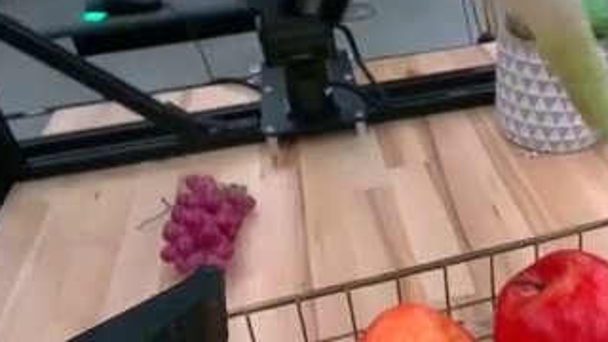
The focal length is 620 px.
- Camera-to-point at [116, 268] range? Reply in plain English.
- The depth is 23.9 inches.
- Camera-to-point at [449, 14] range? Reply in plain English.
- The depth is 125.0 inches.
- Camera-to-point at [141, 278] range? Reply in plain English.
- The depth is 23.2 inches.
- Camera-to-point at [76, 139] range? Reply in plain English.
- The depth is 31.4 inches.
